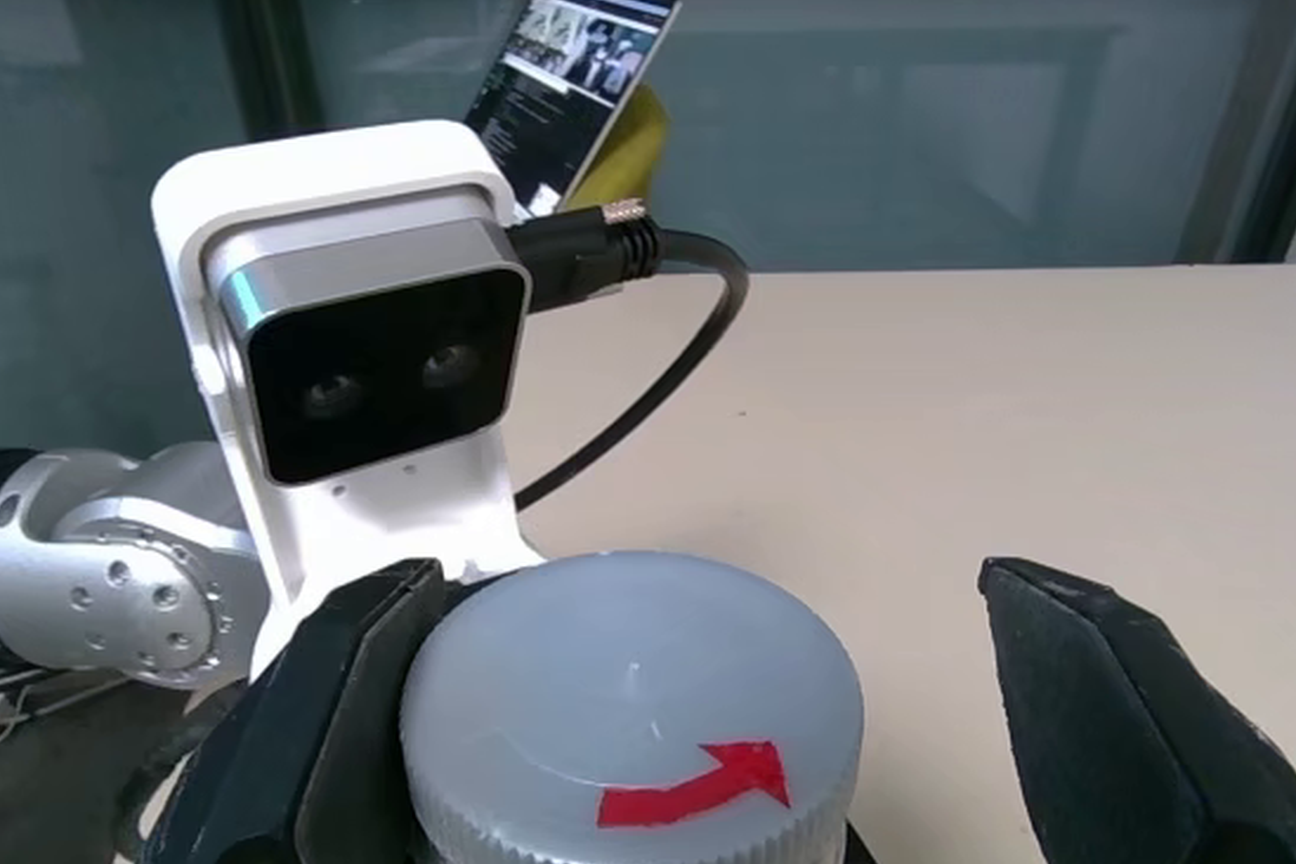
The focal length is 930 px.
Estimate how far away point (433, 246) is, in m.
0.144
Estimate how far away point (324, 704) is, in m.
0.087
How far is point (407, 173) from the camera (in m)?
0.151
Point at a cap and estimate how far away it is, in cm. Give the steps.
Position in the image: (633, 655)
Edges: (400, 732), (856, 777)
Span in pixels = √((856 - 400)² + (777 - 732)²) = 458 px
True span ≈ 4.9 cm
Depth = focal length · true span / span in pixels = 930 · 4.9 / 458 = 9.9 cm
